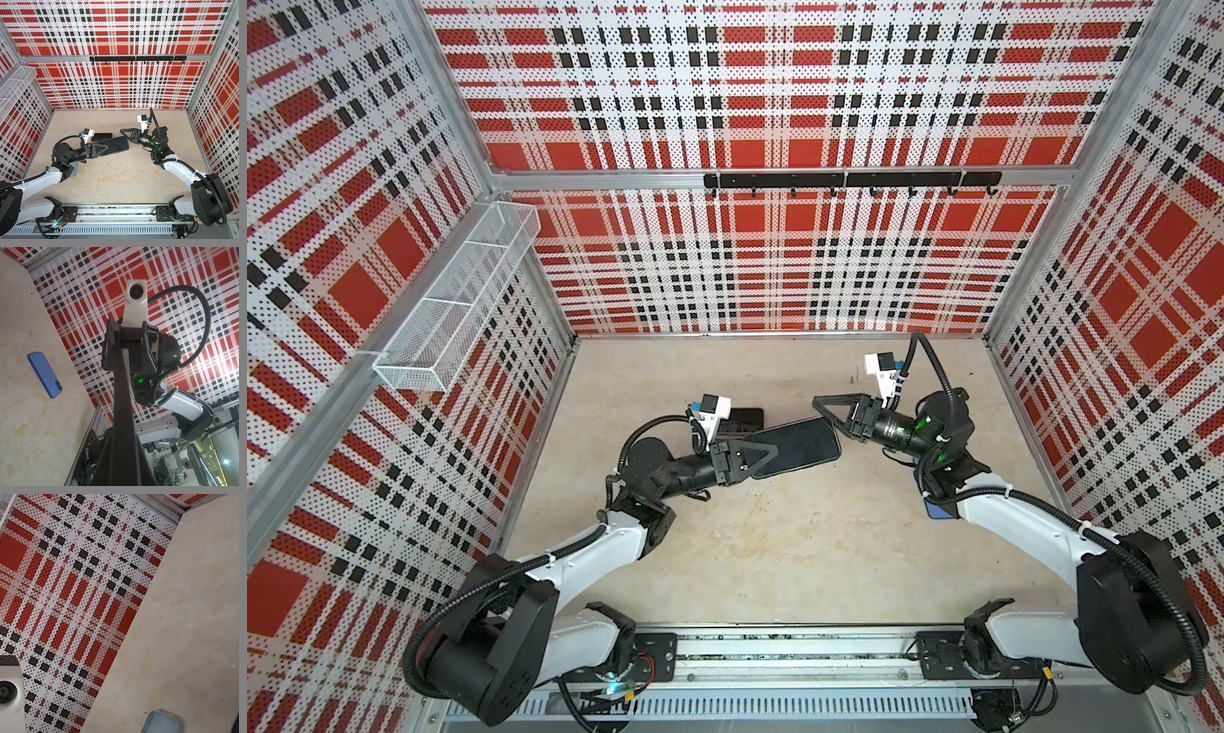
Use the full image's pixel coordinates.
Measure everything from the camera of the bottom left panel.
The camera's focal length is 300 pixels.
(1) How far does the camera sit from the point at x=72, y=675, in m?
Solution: It's about 0.771 metres away.
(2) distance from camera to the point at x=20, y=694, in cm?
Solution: Somewhere near 22.2 centimetres.
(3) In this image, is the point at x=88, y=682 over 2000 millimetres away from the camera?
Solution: no
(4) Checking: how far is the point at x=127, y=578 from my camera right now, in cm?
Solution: It's roughly 83.0 centimetres from the lens.
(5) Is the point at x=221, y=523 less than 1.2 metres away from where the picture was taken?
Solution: yes
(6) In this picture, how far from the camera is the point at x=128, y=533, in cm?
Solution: That's 82.8 centimetres.
